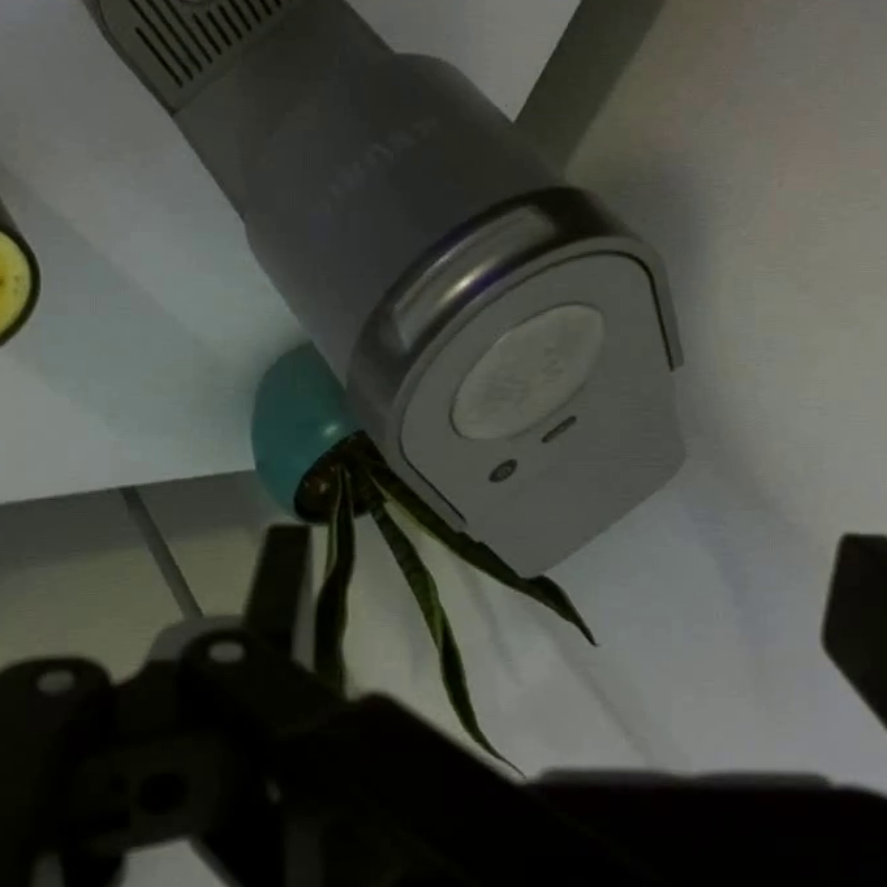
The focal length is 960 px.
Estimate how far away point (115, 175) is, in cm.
55.5
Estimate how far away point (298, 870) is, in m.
0.097
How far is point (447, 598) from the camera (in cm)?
116.7
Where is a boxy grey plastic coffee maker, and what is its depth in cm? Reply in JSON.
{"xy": [473, 289], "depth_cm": 31.0}
